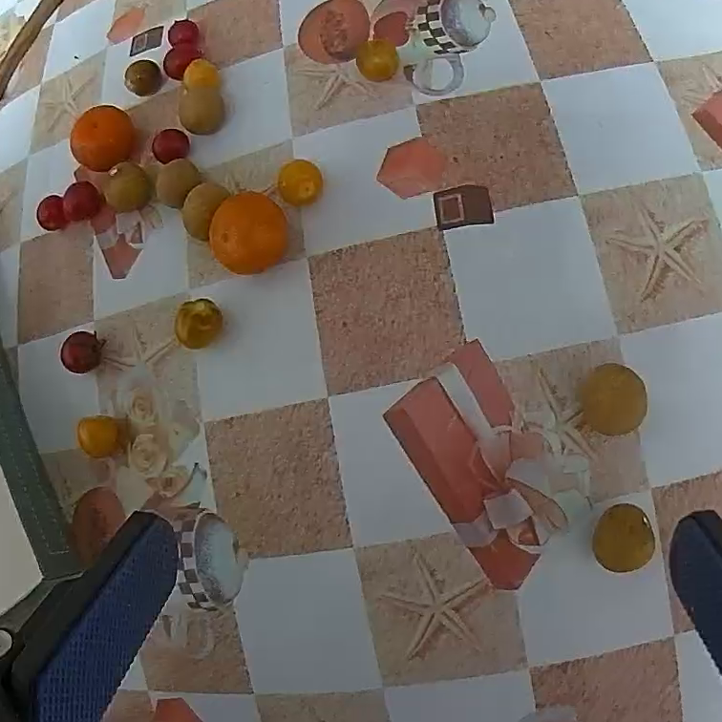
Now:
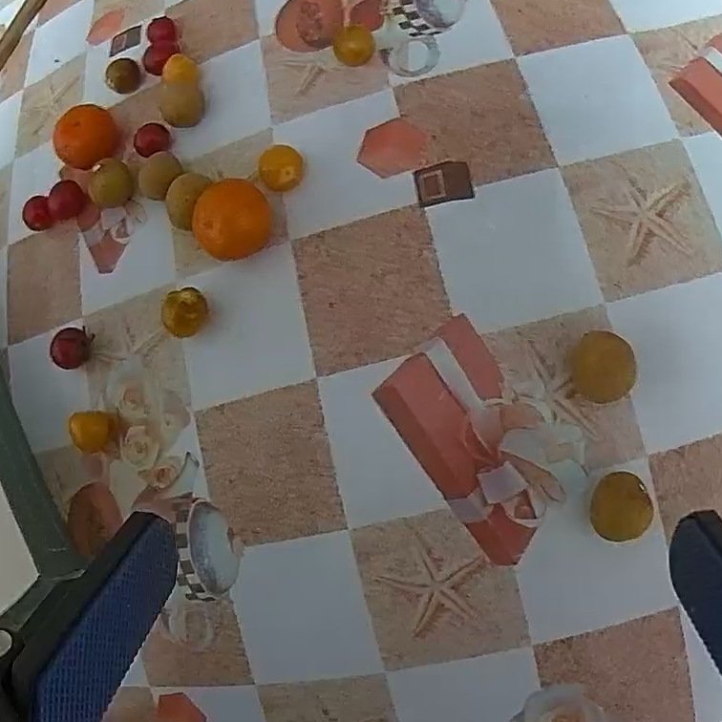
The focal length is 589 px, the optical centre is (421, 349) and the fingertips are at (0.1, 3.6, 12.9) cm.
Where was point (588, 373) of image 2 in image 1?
[598, 406]
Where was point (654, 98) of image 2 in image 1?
[677, 130]
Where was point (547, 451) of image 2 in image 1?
[553, 480]
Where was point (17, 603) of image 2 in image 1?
[19, 603]
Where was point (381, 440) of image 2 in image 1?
[390, 462]
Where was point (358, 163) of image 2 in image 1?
[378, 182]
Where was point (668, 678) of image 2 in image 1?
[659, 706]
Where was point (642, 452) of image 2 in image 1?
[646, 485]
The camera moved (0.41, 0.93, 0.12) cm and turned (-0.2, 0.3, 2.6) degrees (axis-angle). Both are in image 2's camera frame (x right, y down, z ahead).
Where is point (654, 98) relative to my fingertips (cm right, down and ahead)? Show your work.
Match in image 1: (677, 130)
Lens distortion: too large to triangulate
Depth ≈ 24.9 cm
Right of the camera ≈ 11.2 cm
Down from the camera ≈ -12.1 cm
From the fingertips = (right, down, depth) − fingertips = (11.2, -12.1, 24.9) − (0.1, 3.6, 12.9) = (11.1, -15.7, 12.0) cm
Would closing now pinch that exact spot? no
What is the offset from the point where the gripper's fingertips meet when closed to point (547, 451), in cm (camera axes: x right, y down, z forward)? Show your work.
Match in image 1: (553, 480)
Lens distortion: too large to triangulate
Depth ≈ 23.3 cm
Right of the camera = (x − centre x) × depth / focal length = (547 − 421) × 23.3 / 589 = 5.0 cm
Down from the camera = (y − centre y) × depth / focal length = (451 − 349) × 23.3 / 589 = 4.0 cm
From the fingertips = (right, down, depth) − fingertips = (5.0, 4.0, 23.3) − (0.1, 3.6, 12.9) = (4.9, 0.4, 10.4) cm
Would closing now pinch that exact spot? no
